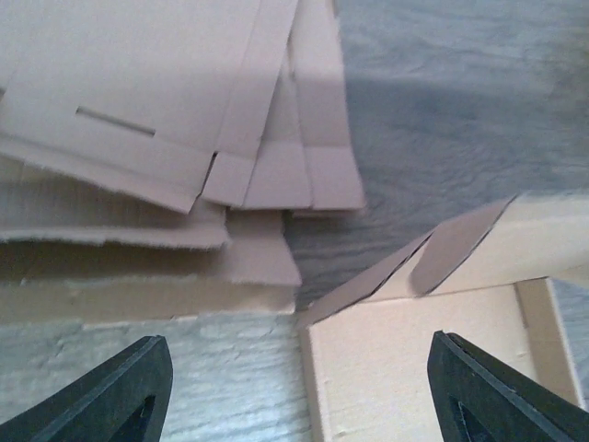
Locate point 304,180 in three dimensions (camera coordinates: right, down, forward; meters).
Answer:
(0.004, -0.030, 0.255)

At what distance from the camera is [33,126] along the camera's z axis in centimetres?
22.0

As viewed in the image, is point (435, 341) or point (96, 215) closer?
point (435, 341)

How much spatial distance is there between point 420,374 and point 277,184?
0.17 metres

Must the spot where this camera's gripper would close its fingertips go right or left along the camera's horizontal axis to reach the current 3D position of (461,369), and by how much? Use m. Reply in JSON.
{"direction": "right", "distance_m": 0.034}

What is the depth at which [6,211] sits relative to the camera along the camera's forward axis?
19.9cm

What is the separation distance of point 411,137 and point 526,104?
0.15 metres

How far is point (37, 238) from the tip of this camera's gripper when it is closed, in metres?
0.13

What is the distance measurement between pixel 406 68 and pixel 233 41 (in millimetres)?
162

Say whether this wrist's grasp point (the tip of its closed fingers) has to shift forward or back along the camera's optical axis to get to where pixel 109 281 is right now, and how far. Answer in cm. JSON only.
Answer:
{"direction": "forward", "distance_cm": 7.4}

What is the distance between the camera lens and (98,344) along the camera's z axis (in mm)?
211

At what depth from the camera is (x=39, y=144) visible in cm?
21.8

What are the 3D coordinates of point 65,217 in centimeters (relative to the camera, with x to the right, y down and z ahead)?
(-13.5, -0.4, 20.7)

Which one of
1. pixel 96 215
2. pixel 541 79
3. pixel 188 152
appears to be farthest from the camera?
pixel 541 79

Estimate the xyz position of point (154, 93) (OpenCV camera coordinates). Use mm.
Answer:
(-99, -90, 247)

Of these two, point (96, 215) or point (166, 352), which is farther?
point (96, 215)

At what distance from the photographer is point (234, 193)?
0.773 feet

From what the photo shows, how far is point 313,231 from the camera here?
0.27m

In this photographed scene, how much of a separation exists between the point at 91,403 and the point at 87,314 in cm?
14.8

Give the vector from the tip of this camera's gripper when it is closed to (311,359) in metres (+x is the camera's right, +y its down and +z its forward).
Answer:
(0.008, 0.057, 0.150)

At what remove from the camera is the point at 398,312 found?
27.2 centimetres

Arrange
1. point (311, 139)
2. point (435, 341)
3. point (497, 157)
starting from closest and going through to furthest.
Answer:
point (435, 341) < point (311, 139) < point (497, 157)

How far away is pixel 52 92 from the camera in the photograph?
0.749 feet

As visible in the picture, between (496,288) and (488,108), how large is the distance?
177 mm

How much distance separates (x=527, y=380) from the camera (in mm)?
65

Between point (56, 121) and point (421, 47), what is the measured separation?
12.41 inches

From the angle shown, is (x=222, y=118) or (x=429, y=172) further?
(x=429, y=172)
